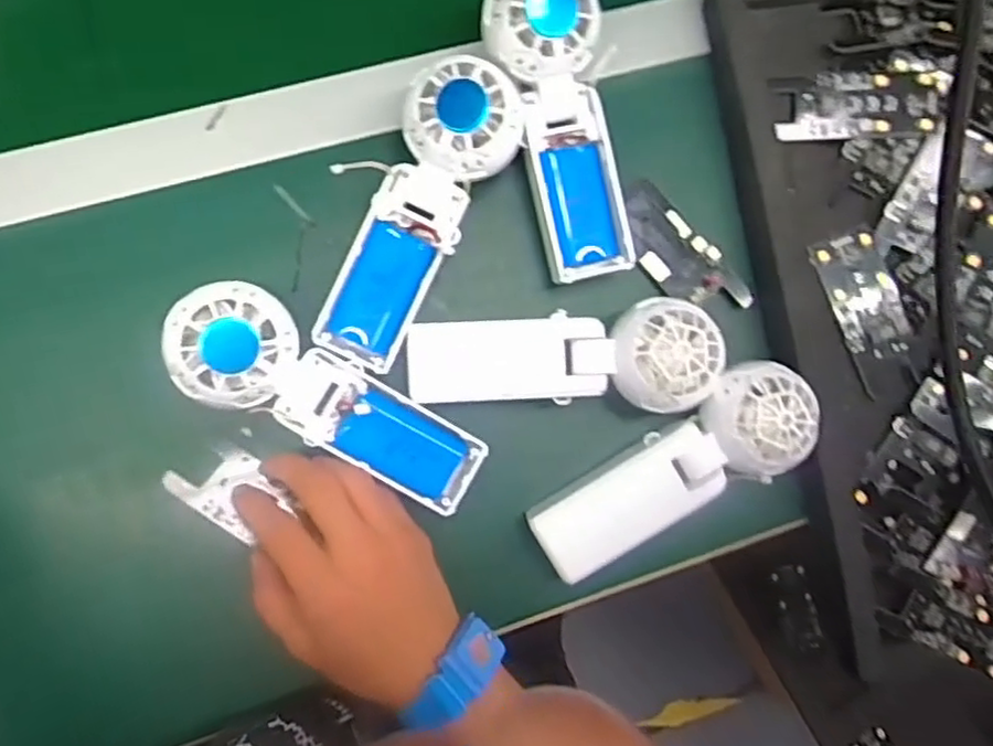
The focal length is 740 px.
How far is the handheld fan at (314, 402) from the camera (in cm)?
38.7
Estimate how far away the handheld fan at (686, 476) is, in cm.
40.8
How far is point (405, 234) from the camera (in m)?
0.39
